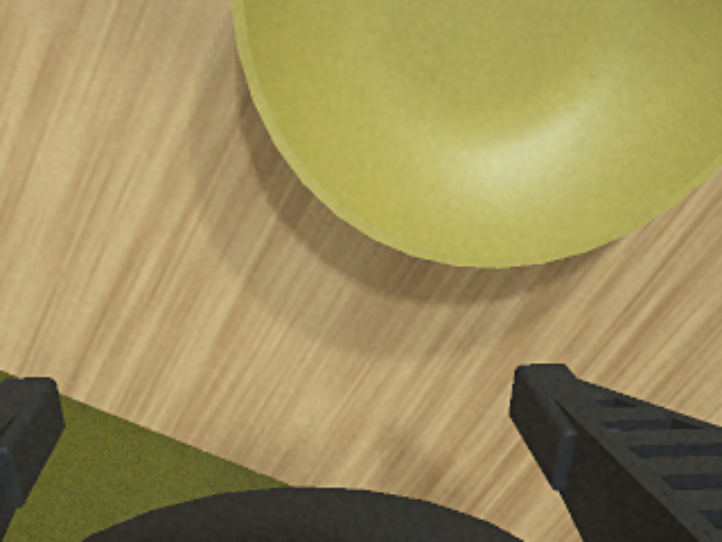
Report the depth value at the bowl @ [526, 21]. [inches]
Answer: 7.1 in
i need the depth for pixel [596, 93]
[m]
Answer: 0.188 m
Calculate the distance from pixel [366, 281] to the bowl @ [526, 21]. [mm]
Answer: 97 mm
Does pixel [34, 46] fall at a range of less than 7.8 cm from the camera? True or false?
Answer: False
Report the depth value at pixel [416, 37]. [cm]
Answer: 17.7 cm
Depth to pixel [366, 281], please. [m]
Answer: 0.212 m
